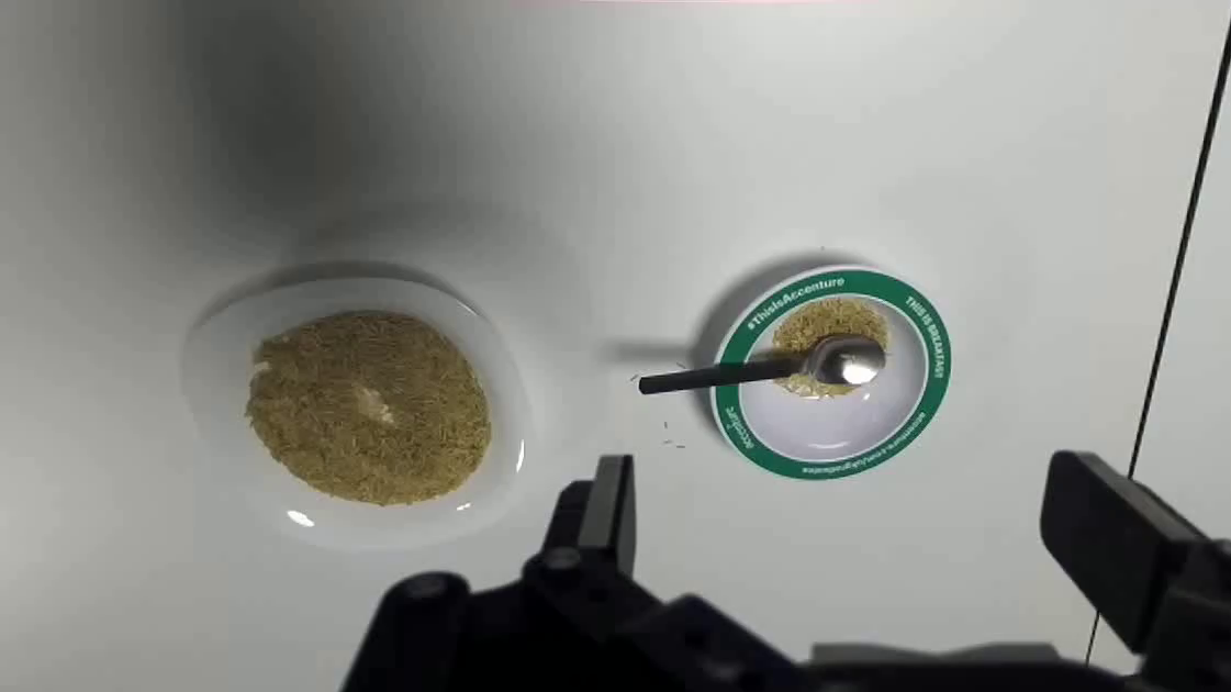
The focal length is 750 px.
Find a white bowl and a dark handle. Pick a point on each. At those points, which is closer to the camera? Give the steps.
White bowl: at (334, 523), depth ≈ 55.1 cm
Dark handle: at (769, 369), depth ≈ 49.9 cm
Comparison: 49.9 < 55.1
Closer to the camera: dark handle
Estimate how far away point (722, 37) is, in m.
0.44
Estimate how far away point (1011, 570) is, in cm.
68.8
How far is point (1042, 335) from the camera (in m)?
0.56
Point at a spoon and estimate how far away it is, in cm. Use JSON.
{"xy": [841, 360], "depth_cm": 51.9}
